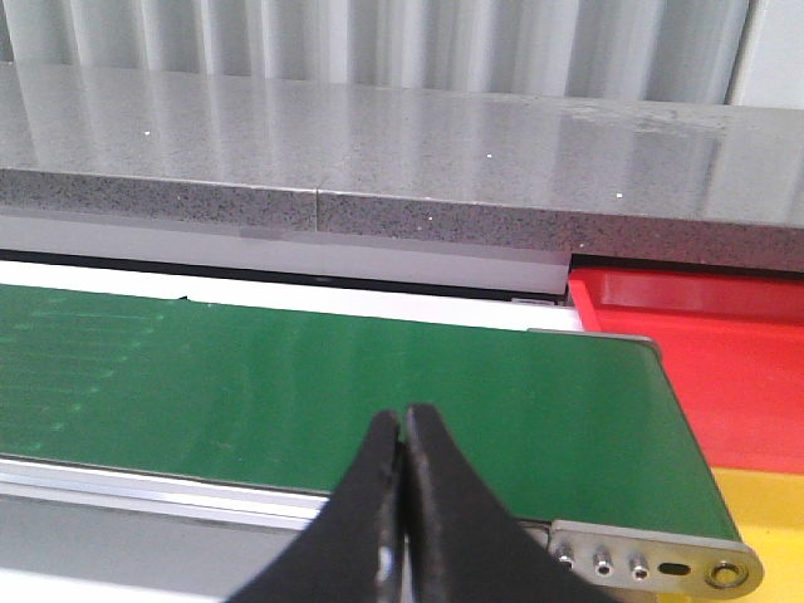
fingers closest to the red tray at (716, 347) or the yellow tray at (771, 528): The yellow tray
